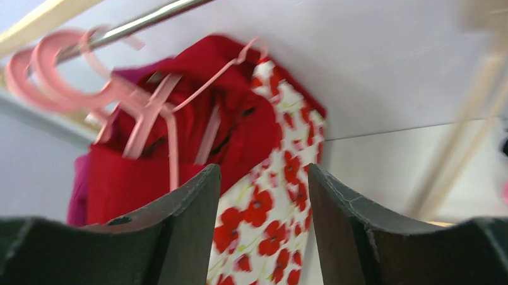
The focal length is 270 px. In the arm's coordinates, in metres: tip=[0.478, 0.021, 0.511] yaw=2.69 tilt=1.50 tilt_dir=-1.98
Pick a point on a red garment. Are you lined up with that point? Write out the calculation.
Red garment: pixel (129, 182)
Spot straight below the gripper: (387, 278)
Offset right in the picture ≈ -0.170 m
Offset up in the picture ≈ 0.044 m
Picture right, in the arm's axes = (cos(yaw), sin(yaw)) = (cos(2.69), sin(2.69)) = (-0.900, 0.436)
Picture up, in the arm's axes = (-sin(yaw), cos(yaw)) = (-0.436, -0.900)
Move = offset right · picture right + offset up · picture up = -0.170 · (-0.900, 0.436) + 0.044 · (-0.436, -0.900) = (0.134, -0.114) m
Goal = tip + move = (0.478, 0.021) + (0.134, -0.114) = (0.612, -0.093) m
Distance to move = √(0.134² + (-0.114)²) = 0.176 m
Lined up (within 0.02 m)? 0.176 ≥ 0.02, so no
